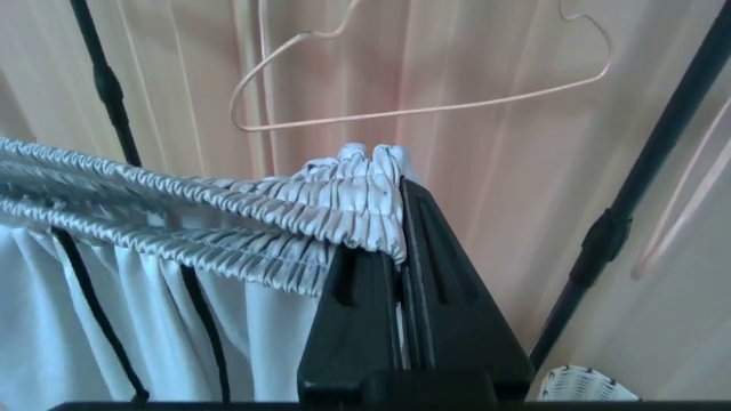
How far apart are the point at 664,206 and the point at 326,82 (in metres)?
0.686

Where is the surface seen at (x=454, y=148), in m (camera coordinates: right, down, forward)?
(0.181, -0.113, 0.734)

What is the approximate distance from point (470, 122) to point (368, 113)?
19.5 cm

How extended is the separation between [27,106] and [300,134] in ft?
2.588

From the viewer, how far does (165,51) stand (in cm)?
76.2

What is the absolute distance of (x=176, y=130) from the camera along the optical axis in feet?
2.959

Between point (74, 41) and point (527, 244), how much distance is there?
3.596 ft

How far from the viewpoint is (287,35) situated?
685 mm

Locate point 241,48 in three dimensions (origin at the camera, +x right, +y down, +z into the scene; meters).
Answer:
(-0.238, -0.313, 0.733)

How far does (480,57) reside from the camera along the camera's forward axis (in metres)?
0.626

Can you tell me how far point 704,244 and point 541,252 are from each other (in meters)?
0.291

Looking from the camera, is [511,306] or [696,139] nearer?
[696,139]

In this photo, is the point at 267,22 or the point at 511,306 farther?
the point at 511,306

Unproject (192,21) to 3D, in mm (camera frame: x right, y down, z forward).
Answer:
(-321, -351, 698)

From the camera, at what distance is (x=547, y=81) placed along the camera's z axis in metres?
0.618

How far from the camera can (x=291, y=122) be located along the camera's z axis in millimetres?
785

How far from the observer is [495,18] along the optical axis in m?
0.586

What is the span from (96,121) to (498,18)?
968 mm

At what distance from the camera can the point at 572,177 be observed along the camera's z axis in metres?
0.700

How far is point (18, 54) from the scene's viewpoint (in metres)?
0.880
